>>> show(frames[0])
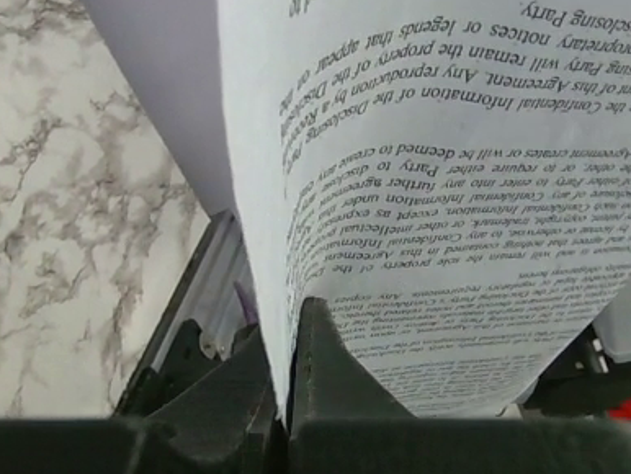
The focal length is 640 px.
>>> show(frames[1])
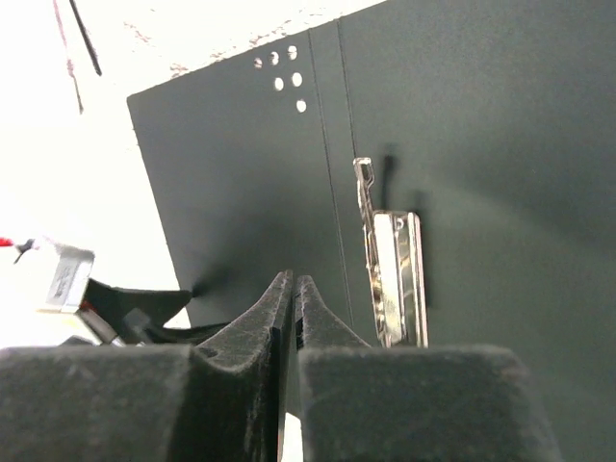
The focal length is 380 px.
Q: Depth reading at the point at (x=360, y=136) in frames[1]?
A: 8.2 inches
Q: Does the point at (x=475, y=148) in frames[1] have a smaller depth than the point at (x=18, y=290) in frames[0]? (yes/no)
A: Yes
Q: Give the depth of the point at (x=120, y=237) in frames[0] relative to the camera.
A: 24.4 inches
